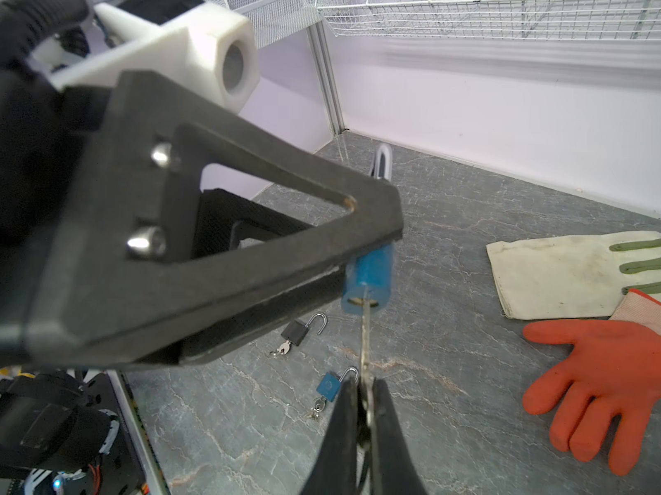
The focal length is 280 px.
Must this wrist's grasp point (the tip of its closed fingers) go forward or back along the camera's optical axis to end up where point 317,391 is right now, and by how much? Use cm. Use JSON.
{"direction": "forward", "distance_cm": 28.4}

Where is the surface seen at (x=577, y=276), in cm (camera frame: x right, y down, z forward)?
(35.2, 3.9, 36.0)

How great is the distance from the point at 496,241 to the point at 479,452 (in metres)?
0.294

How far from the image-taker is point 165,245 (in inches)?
2.60

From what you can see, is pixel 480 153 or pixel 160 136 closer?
pixel 160 136

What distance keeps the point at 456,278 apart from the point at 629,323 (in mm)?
208

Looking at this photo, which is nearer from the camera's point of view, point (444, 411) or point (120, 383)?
point (444, 411)

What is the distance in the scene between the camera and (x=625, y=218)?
40.5cm

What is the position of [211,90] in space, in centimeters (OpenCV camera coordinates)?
(-5.1, -6.4, 12.6)

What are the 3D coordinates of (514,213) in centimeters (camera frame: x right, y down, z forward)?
(33.7, -5.8, 47.2)

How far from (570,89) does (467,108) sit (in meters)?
0.180

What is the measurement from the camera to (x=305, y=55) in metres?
0.732

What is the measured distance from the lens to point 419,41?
550 mm

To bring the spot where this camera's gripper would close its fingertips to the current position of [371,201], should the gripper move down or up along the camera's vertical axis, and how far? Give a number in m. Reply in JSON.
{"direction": "up", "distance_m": 0.060}

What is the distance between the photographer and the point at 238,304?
69 millimetres

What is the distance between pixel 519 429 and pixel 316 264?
13.94 inches

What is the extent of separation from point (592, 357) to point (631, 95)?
0.373 m

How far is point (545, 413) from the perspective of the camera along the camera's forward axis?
0.290 meters

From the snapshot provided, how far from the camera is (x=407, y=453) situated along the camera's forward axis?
62 mm

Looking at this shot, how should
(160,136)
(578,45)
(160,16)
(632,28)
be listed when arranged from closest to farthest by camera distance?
1. (160,136)
2. (160,16)
3. (632,28)
4. (578,45)

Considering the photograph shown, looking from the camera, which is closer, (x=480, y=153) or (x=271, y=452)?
(x=271, y=452)

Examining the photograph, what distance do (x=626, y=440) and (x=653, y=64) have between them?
45.4cm

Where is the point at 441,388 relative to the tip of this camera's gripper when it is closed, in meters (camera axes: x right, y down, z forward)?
(0.129, 0.117, 0.243)

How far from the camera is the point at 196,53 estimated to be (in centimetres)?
11.7

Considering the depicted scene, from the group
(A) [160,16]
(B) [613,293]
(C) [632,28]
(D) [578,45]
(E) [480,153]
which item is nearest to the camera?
(A) [160,16]

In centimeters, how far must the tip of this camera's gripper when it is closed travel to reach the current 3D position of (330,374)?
31.6

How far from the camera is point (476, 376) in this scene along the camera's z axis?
0.334m
